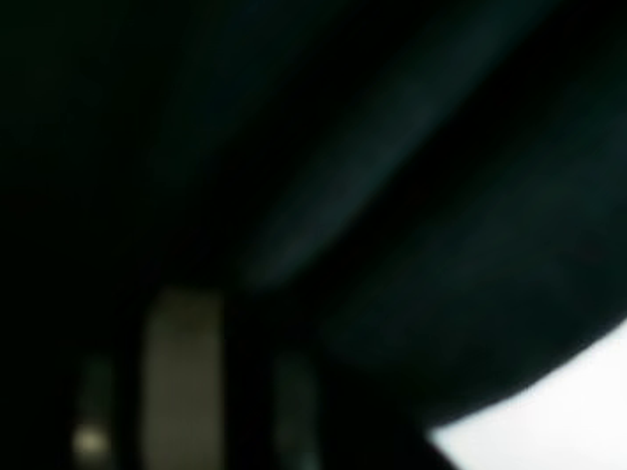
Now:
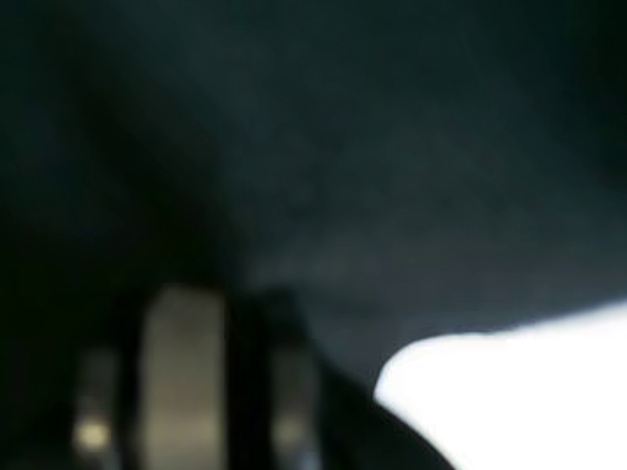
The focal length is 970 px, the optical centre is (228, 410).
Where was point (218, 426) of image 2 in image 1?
on the gripper
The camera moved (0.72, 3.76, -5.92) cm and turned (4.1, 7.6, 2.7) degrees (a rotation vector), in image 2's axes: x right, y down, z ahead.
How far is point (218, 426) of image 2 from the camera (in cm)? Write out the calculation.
Same point in image 1: it moves with the camera, so can't triangulate
Depth ≈ 9.8 cm
